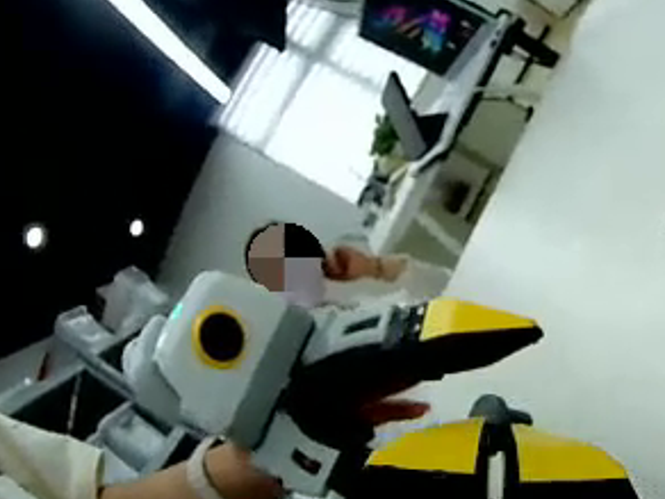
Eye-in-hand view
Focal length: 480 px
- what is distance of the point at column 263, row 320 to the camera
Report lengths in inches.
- About 9.1 in.
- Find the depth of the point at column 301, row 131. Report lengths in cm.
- About 431.9 cm.
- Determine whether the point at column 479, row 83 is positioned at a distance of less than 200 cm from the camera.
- Yes.
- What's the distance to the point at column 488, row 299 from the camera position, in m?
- About 0.497 m.
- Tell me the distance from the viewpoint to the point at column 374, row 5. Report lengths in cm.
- About 82.8 cm.
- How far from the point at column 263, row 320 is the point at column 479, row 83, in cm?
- About 62.6 cm.
